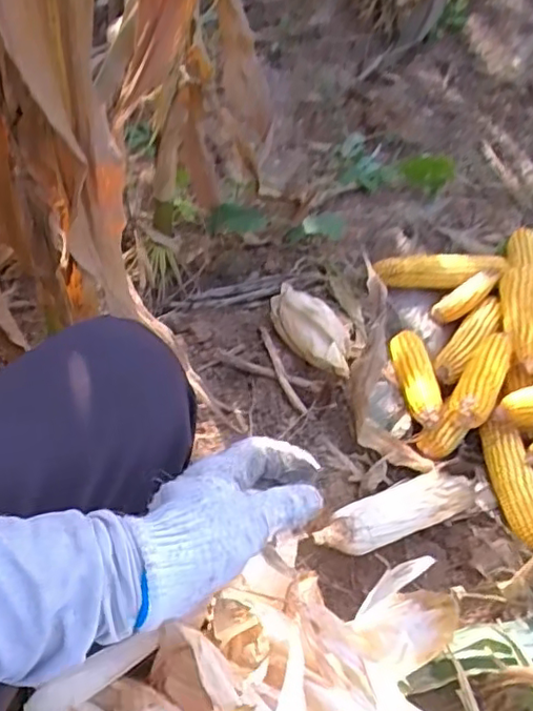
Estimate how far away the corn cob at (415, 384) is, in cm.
99.2
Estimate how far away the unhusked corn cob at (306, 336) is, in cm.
101.5
